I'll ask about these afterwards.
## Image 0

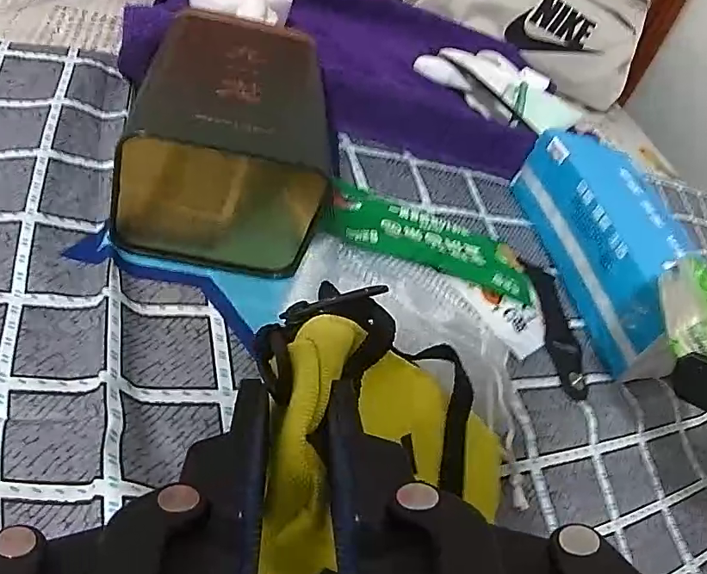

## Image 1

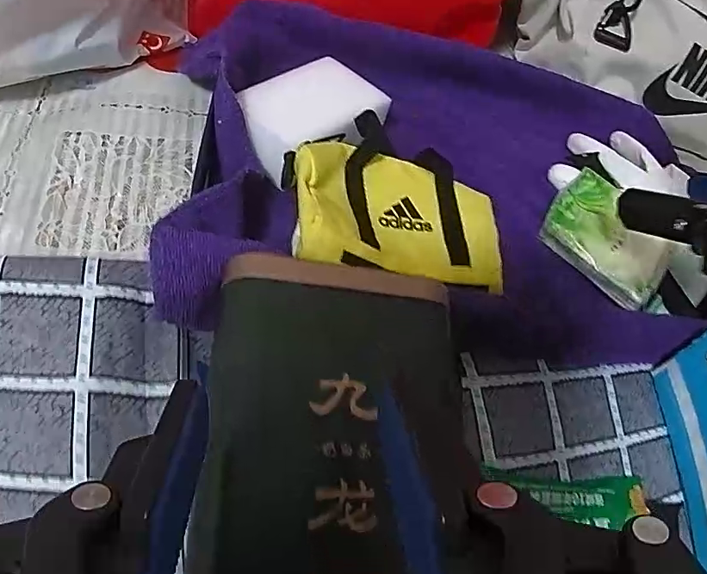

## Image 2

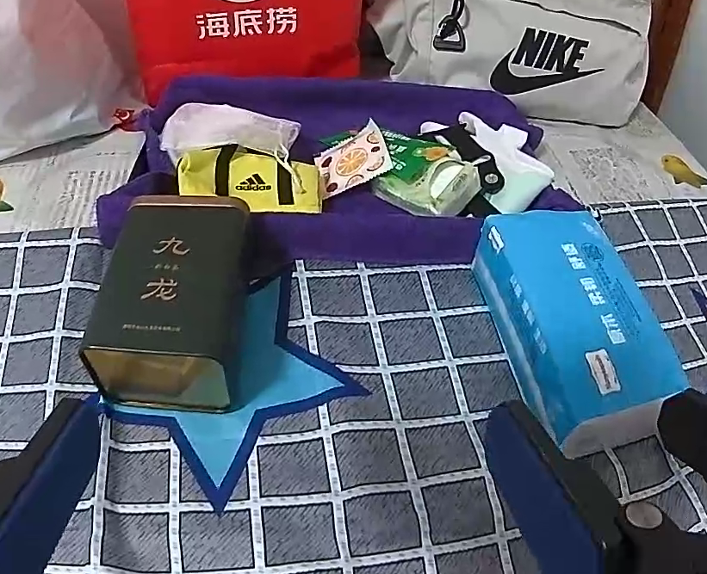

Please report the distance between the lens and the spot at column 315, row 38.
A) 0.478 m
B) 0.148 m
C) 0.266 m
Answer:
A
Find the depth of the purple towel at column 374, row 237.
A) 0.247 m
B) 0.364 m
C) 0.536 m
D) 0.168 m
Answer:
B
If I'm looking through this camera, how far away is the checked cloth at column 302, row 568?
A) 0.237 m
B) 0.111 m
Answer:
A
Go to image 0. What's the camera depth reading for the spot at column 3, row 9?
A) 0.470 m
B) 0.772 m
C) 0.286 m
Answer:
C
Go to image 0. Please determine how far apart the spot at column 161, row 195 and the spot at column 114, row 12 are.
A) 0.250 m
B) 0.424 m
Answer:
A
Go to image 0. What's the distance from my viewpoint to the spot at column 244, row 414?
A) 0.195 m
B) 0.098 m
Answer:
B
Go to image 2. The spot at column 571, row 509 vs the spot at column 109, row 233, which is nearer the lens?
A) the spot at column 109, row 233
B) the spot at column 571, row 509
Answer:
B
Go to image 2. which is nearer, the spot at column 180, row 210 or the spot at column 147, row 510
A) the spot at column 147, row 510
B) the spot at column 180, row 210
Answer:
A
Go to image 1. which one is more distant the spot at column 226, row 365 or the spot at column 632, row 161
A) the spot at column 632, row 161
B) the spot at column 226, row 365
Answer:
A
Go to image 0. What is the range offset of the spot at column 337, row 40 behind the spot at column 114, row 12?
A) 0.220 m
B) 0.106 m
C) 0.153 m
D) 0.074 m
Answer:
D
